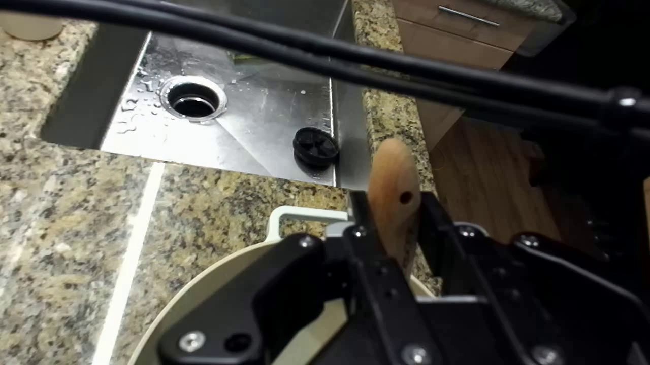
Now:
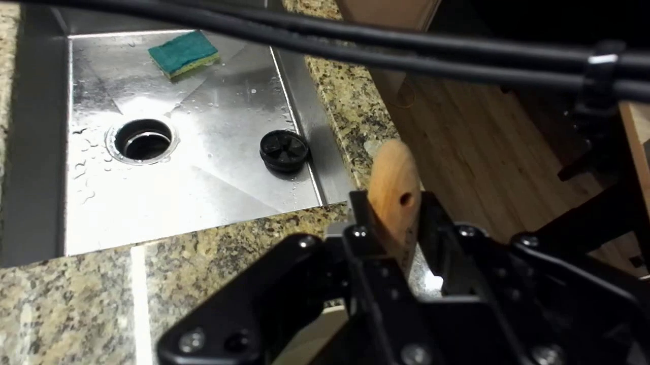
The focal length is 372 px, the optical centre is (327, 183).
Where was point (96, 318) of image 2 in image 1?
[109, 208]
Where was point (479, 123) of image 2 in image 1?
[500, 205]
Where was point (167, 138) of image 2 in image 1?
[213, 107]
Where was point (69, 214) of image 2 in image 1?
[107, 138]
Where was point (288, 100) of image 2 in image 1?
[331, 108]
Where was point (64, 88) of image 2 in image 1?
[142, 38]
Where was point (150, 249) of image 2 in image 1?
[176, 169]
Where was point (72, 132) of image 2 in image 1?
[135, 74]
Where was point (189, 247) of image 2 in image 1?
[211, 179]
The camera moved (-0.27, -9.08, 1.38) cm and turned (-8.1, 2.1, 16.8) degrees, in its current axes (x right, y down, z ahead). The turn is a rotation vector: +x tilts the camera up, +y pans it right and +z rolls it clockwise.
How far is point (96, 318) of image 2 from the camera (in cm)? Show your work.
Match in image 1: (109, 208)
Lens distortion: small
Without the rotation = (109, 208) rotated by (8.1, -2.1, -16.8) degrees = (102, 221)
Shift in y = 221 - 318 = -97 px
Pixels from centre = 221 - 183 = 38 px
Depth = (focal length * move down - pixels from centre * move ahead) / shift = (372 * (-9.08) - 38 * 1.38) / (-97) = (-3377.76 - 52.44) / (-97) = -3430.2 / (-97) = 35.4 cm
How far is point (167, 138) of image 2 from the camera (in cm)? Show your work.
Match in image 1: (213, 107)
Lens distortion: small
Without the rotation = (213, 107) rotated by (8.1, -2.1, -16.8) degrees = (168, 90)
Shift in y = 90 - 138 = -48 px
Pixels from centre = 90 - 183 = -93 px
Depth = (focal length * move down - pixels from centre * move ahead) / shift = (372 * (-9.08) - (-93) * 1.38) / (-48) = (-3377.76 - (-128.34)) / (-48) = -3249.42 / (-48) = 67.7 cm
